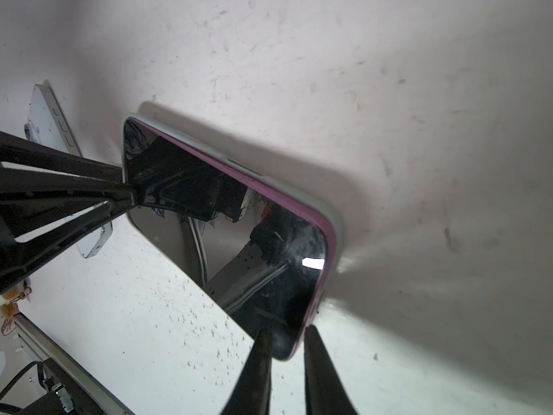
(1) Which way, right or left, would I slide the gripper in a photo edit to move it away from the white phone at (47, 118)?
Solution: right
(2) From the camera's view, is it false that the white phone at (47, 118) is to the left of the gripper?
Solution: no
